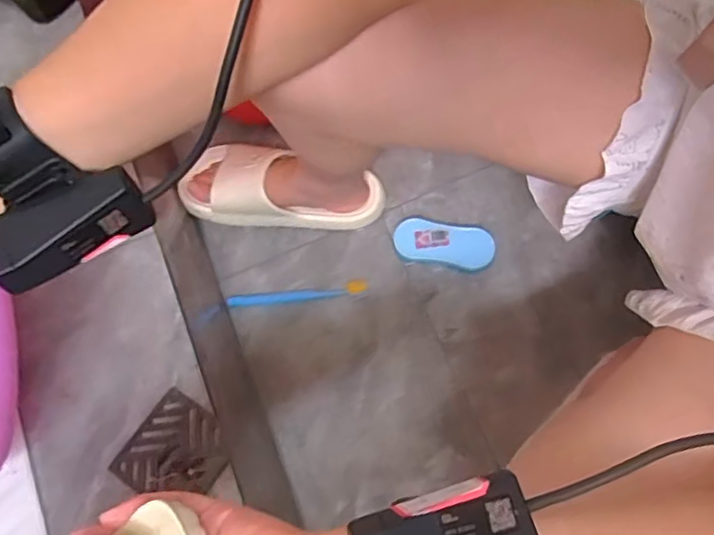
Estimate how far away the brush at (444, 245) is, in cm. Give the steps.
Edges: (392, 236), (495, 253)
True size across the line of sight ≈ 13.6 cm
Size in the image = sqrt((495 - 392)^2 + (253 - 236)^2) = 104 px
Focal length ≈ 600 px
Distance from the camera = focal length * true size / size in the image = 600 * 13.6 / 104 = 78.5 cm
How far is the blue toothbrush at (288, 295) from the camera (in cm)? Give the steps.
Edges: (226, 305), (368, 287)
True size across the line of sight ≈ 18.4 cm
Size in the image = sqrt((368 - 226)^2 + (305 - 287)^2) = 143 px
Distance from the camera = focal length * true size / size in the image = 600 * 18.4 / 143 = 77.2 cm
